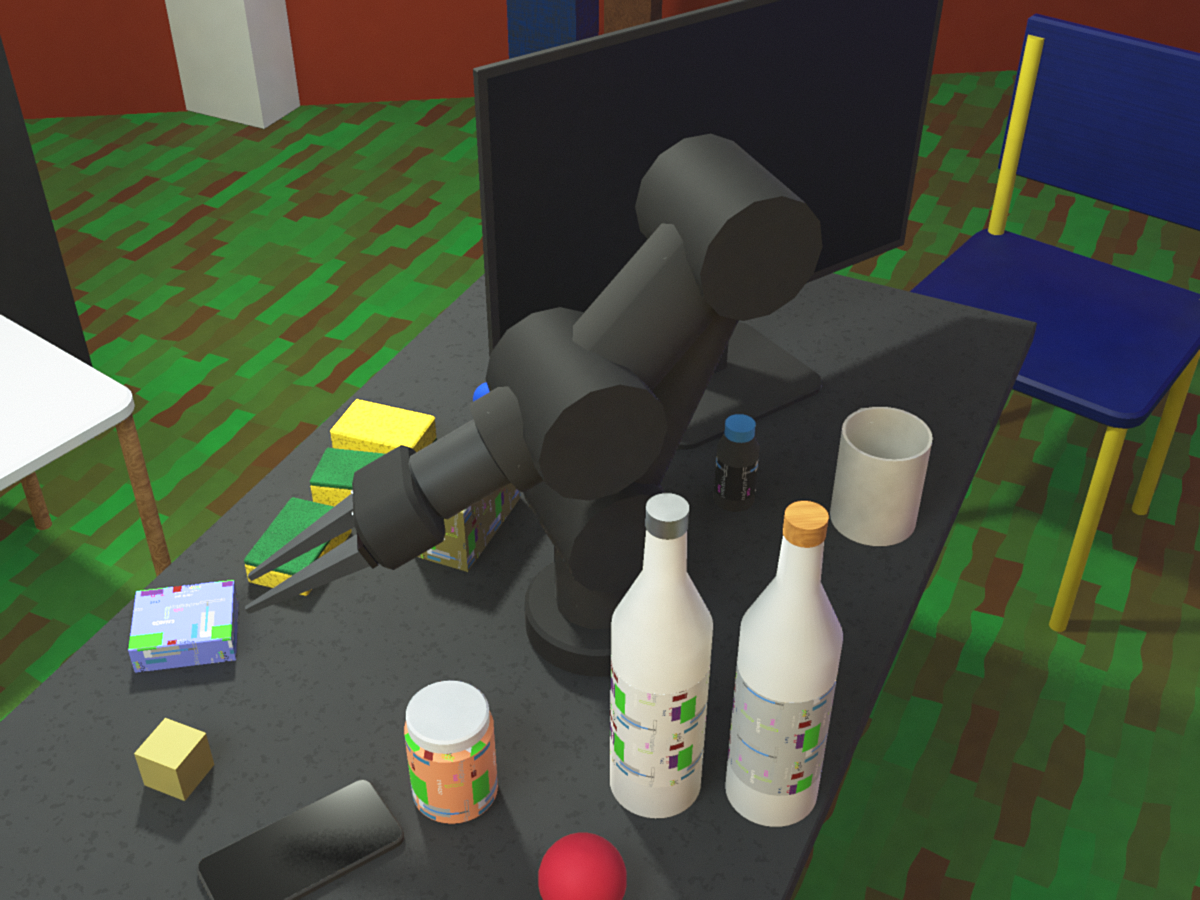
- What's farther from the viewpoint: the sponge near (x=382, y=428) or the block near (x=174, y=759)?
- From the camera's viewpoint, the farther of the sponge near (x=382, y=428) and the block near (x=174, y=759) is the sponge.
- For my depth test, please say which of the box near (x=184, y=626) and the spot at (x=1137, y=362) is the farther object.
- From the camera's viewpoint, the farther of the box near (x=184, y=626) and the spot at (x=1137, y=362) is the spot at (x=1137, y=362).
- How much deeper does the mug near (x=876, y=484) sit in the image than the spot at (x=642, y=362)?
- The mug near (x=876, y=484) sits deeper in the scene than the spot at (x=642, y=362), by 0.29 metres.
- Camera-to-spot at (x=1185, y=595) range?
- The distance between the lens and the spot at (x=1185, y=595) is 2.37 metres.
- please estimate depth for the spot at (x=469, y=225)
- From the viewpoint of this photo, the spot at (x=469, y=225) is 3.39 metres away.
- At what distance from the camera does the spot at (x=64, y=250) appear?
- The distance between the lens and the spot at (x=64, y=250) is 3.28 metres.
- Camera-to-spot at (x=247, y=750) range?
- Seen from the camera, the spot at (x=247, y=750) lies at a depth of 1.16 metres.
